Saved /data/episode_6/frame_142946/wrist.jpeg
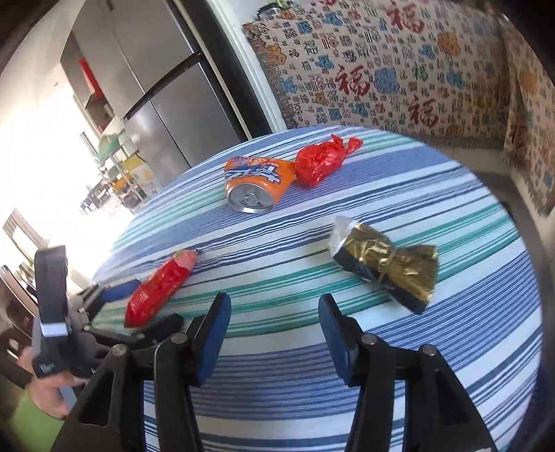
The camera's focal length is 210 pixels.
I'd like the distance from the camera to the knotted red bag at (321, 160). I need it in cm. 22.1 centimetres
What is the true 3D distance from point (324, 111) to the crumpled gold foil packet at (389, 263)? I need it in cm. 73.4 centimetres
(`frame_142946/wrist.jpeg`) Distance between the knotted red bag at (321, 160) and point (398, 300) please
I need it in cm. 16.9 centimetres
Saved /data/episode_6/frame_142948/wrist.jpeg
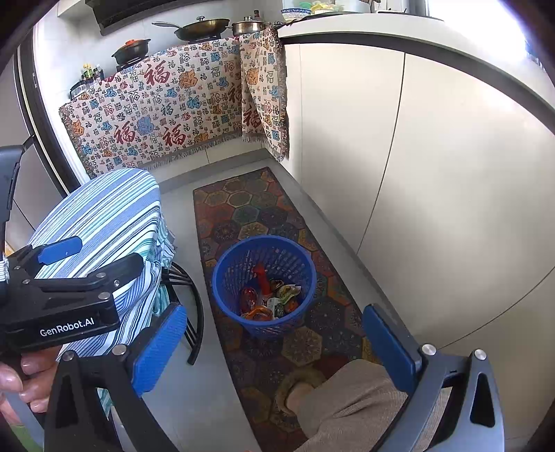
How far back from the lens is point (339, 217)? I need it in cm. 70.4 centimetres
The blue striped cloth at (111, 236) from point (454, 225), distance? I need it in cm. 66.2 centimetres
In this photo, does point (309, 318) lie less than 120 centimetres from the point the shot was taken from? Yes
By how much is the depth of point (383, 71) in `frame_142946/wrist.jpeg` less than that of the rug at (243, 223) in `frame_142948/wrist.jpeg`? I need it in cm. 48.2 centimetres
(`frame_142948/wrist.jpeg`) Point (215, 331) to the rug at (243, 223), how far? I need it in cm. 47.7 centimetres
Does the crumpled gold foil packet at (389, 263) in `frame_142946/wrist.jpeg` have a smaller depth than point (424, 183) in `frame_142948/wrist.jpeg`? Yes
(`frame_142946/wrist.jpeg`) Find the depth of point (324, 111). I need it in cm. 65.9 centimetres
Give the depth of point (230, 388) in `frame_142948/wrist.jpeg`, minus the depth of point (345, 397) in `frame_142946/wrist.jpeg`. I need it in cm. 42.5 centimetres
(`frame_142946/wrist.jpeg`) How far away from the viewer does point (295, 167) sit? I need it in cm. 23.0 centimetres
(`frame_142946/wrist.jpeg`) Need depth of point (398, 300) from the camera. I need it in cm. 10.8 centimetres
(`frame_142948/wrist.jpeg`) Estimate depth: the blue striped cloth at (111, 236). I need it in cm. 33.3 centimetres
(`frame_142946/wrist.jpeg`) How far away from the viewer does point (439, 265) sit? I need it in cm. 12.3 centimetres
